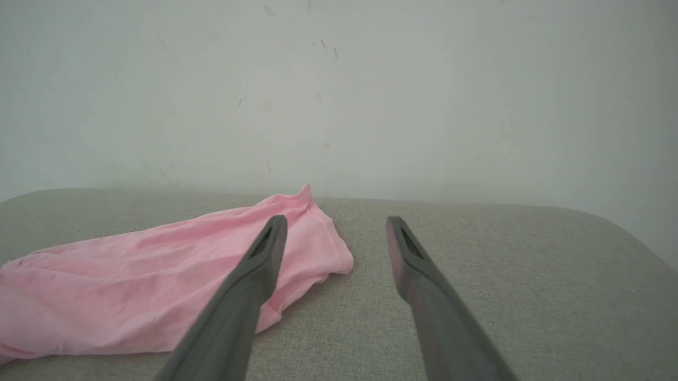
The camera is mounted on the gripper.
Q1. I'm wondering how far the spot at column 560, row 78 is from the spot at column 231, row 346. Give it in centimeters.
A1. The spot at column 231, row 346 and the spot at column 560, row 78 are 49.4 centimetres apart.

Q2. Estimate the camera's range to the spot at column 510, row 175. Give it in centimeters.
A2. Relative to the camera, the spot at column 510, row 175 sits at a depth of 45.1 centimetres.

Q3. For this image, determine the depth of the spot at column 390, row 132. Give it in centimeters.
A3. The camera's distance to the spot at column 390, row 132 comes out to 44.9 centimetres.

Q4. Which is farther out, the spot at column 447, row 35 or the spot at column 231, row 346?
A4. Between the spot at column 447, row 35 and the spot at column 231, row 346, the object deeper in the scene is the spot at column 447, row 35.

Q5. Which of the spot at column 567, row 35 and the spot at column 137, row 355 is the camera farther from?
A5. Comparing the spot at column 567, row 35 with the spot at column 137, row 355, the object at greater depth is the spot at column 567, row 35.

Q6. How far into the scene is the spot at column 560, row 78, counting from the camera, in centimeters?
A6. In camera coordinates, the spot at column 560, row 78 has a depth of 36.0 centimetres.

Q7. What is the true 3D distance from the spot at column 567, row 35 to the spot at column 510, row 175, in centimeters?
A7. From the spot at column 567, row 35 to the spot at column 510, row 175 it is 21.6 centimetres.

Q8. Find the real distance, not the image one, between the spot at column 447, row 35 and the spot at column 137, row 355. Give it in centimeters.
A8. The Euclidean distance from the spot at column 447, row 35 to the spot at column 137, row 355 measures 48.5 centimetres.

